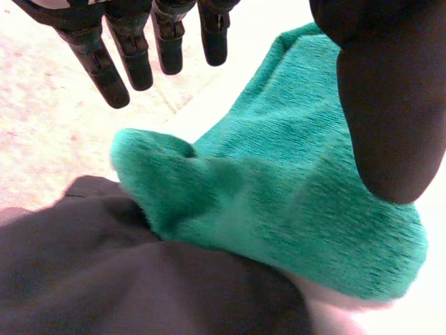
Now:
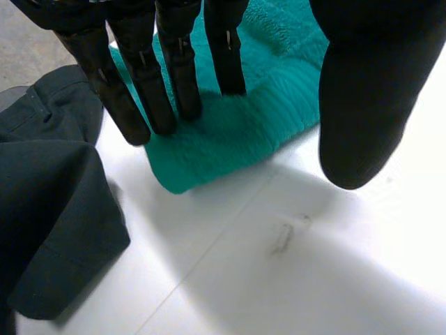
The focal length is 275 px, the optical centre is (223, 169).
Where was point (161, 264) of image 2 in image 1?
out of view
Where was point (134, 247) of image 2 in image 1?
out of view
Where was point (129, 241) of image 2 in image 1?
out of view
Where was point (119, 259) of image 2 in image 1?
out of view
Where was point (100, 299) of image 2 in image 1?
out of view
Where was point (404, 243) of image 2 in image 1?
out of view
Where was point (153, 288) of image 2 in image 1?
out of view
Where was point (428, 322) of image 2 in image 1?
out of view
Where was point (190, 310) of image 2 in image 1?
out of view
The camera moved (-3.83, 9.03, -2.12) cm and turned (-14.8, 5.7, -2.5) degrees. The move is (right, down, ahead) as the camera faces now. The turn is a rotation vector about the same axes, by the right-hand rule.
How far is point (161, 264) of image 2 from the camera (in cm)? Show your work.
In image 1: out of view, so can't triangulate
Depth by eye ≈ 15.7 cm
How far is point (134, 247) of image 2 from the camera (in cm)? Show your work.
In image 1: out of view, so can't triangulate
Depth by eye ≈ 17.0 cm
